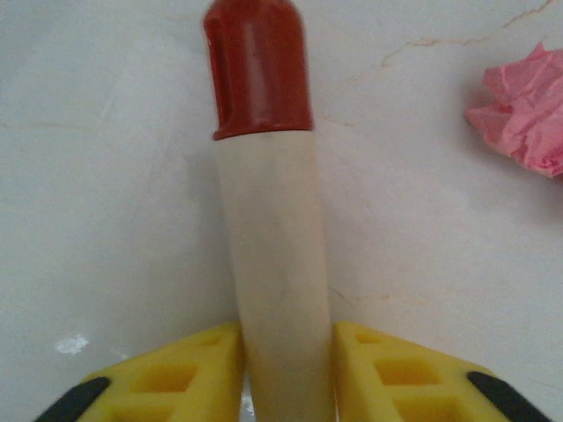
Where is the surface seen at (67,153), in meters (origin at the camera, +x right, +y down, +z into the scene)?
(-0.054, -0.014, 0.086)

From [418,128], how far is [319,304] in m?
0.056

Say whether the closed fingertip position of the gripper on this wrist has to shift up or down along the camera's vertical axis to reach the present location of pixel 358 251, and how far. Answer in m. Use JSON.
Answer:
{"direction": "up", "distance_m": 0.023}

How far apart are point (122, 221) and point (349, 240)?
0.061 meters

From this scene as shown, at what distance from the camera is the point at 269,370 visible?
7.8cm

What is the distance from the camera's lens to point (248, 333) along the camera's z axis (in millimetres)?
79

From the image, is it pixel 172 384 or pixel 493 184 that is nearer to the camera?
pixel 172 384

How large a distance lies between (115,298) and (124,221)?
0.021m

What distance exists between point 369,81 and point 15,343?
11.5 cm

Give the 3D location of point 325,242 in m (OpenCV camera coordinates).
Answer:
(0.012, 0.009, 0.096)

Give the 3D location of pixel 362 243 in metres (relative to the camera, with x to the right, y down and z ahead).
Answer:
(0.023, 0.009, 0.097)

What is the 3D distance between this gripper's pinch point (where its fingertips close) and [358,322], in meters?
0.021

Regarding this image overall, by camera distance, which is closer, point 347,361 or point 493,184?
point 347,361

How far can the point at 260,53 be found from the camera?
2.62 inches

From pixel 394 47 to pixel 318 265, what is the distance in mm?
63

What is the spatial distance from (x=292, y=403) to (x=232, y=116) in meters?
0.065

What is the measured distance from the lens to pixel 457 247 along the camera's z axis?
10.1 centimetres

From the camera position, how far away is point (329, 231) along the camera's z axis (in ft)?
0.313

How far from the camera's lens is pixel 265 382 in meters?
0.080

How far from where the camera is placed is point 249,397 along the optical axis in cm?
9.7

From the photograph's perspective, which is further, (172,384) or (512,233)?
(512,233)

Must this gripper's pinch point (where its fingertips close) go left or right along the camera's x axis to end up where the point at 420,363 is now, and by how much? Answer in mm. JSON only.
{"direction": "right", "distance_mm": 27}

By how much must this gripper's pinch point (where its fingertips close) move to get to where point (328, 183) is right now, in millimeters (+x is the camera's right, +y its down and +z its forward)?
(11, -42, 1)

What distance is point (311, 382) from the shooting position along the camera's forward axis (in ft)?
0.258

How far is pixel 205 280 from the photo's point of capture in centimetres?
9.3
